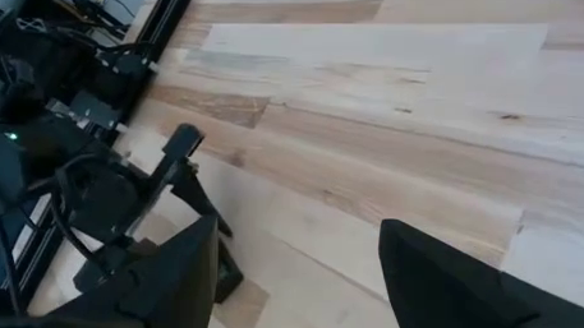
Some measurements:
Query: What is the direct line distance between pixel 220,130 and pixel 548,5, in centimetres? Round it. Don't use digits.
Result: thirty-two centimetres
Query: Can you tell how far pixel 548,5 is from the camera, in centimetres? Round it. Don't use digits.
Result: thirty centimetres
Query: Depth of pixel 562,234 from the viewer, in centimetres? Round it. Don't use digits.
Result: twenty-five centimetres
